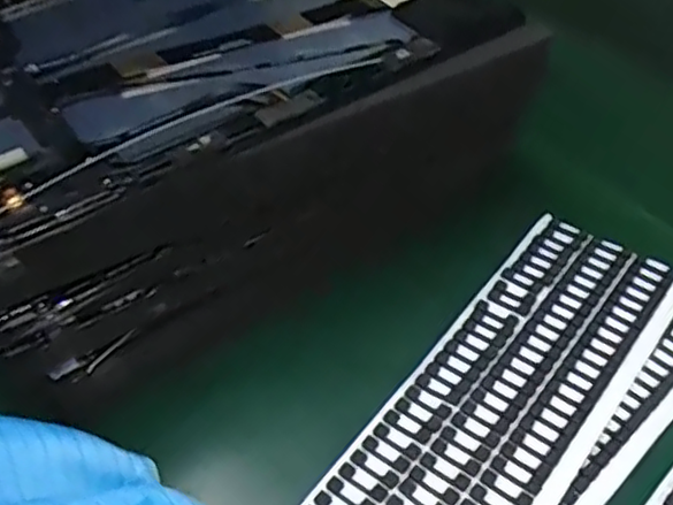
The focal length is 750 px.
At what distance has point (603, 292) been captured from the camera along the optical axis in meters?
0.32

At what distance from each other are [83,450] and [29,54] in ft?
0.52

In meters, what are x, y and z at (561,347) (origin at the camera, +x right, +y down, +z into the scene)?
(0.091, 0.039, 0.303)

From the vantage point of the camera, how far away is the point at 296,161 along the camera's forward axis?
28.1 cm

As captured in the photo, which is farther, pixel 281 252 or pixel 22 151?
pixel 281 252

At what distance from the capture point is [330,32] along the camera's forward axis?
1.020 feet

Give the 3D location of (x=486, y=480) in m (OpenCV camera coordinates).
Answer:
(0.053, 0.082, 0.264)

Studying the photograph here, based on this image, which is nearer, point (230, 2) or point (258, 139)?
point (258, 139)

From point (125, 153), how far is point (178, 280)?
0.05 m

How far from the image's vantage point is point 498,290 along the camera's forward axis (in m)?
0.33

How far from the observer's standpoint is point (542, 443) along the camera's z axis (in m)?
0.27

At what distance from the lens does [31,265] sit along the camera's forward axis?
0.24m

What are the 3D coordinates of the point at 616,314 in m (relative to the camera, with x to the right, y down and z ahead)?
(0.117, 0.026, 0.313)

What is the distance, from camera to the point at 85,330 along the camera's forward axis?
10.65 inches

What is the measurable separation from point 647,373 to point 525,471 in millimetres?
70

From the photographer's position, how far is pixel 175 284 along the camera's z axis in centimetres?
28.5

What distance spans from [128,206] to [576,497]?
0.609 feet

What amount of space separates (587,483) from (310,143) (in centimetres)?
15.9

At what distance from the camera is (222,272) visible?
0.30 meters

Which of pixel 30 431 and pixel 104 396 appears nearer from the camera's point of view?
pixel 30 431

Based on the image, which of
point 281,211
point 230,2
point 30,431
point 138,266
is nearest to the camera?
point 30,431

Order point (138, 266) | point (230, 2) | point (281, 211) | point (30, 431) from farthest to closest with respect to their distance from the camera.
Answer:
point (230, 2) → point (281, 211) → point (138, 266) → point (30, 431)

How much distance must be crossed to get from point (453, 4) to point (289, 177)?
11.2 cm
